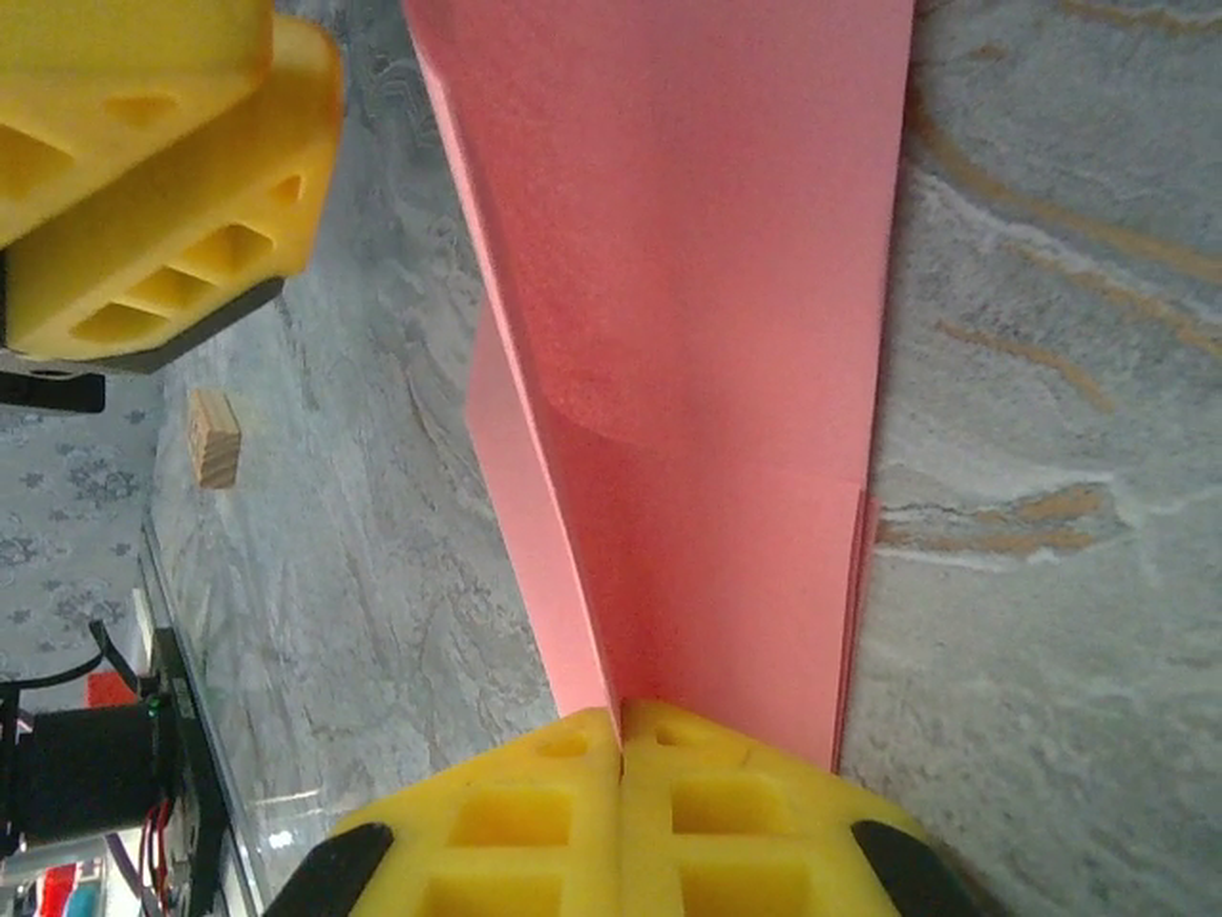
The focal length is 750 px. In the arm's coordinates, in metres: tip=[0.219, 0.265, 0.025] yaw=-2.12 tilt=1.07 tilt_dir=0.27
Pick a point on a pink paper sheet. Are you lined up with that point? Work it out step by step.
Pink paper sheet: pixel (676, 163)
Going straight down, the gripper lands at: (690, 731)
Error right in the picture ≈ 0.016 m
Error up in the picture ≈ 0.071 m
Picture right, in the arm's axes = (cos(yaw), sin(yaw)) = (cos(-2.12), sin(-2.12)) = (-0.522, -0.853)
Picture up, in the arm's axes = (-sin(yaw), cos(yaw)) = (0.853, -0.522)
Move = error right × picture right + error up × picture up = 0.016 × (-0.522, -0.853) + 0.071 × (0.853, -0.522) = (0.052, -0.051) m
Target = tip + move = (0.219, 0.265) + (0.052, -0.051) = (0.271, 0.214) m
Length of the move = √(0.052² + (-0.051)²) = 0.073 m
Lined up (within 0.02 m)? 0.073 ≥ 0.02, so no
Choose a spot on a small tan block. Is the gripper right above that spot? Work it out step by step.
Small tan block: pixel (214, 425)
Going straight down, the gripper lands at: (690, 731)
Error right in the picture ≈ -0.296 m
Error up in the picture ≈ 0.103 m
Picture right, in the arm's axes = (cos(yaw), sin(yaw)) = (cos(-2.12), sin(-2.12)) = (-0.522, -0.853)
Picture up, in the arm's axes = (-sin(yaw), cos(yaw)) = (0.853, -0.522)
Move = error right × picture right + error up × picture up = -0.296 × (-0.522, -0.853) + 0.103 × (0.853, -0.522) = (0.242, 0.199) m
Target = tip + move = (0.219, 0.265) + (0.242, 0.199) = (0.461, 0.464) m
Length of the move = √(0.242² + 0.199²) = 0.313 m
Lined up (within 0.02 m)? 0.313 ≥ 0.02, so no
